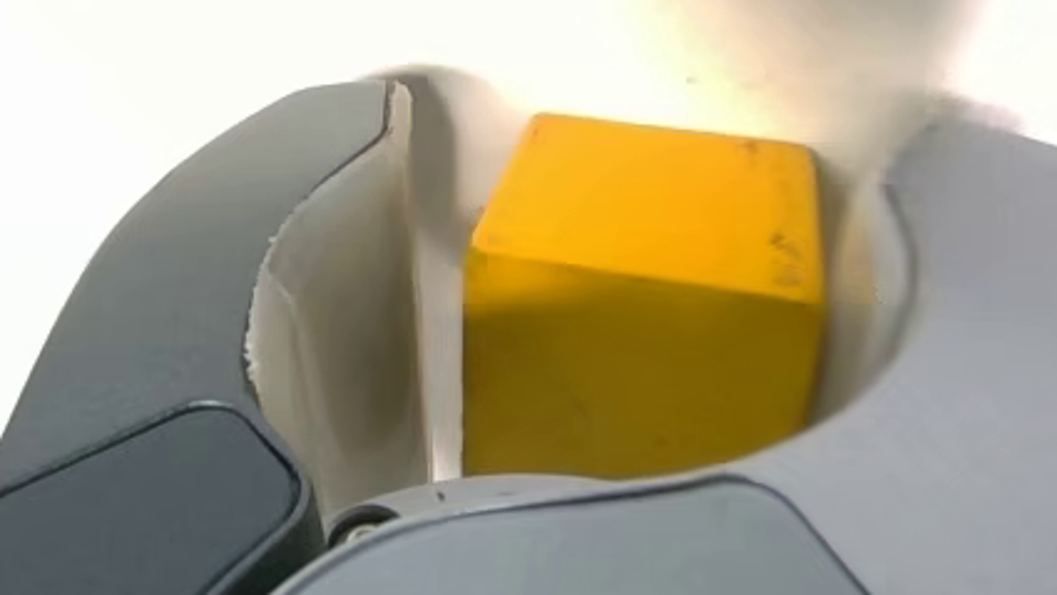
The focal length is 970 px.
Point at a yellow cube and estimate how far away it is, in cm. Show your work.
Pixel: (642, 285)
Edges: (465, 292), (825, 305)
Apparent size = √((825 − 465)² + (305 − 292)²) = 360 px
True size ≈ 3.9 cm
Depth = focal length × true size / apparent size = 970 × 3.9 / 360 = 10.5 cm
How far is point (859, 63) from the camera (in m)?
0.130
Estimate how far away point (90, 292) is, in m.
0.088
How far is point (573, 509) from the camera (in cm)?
6.1
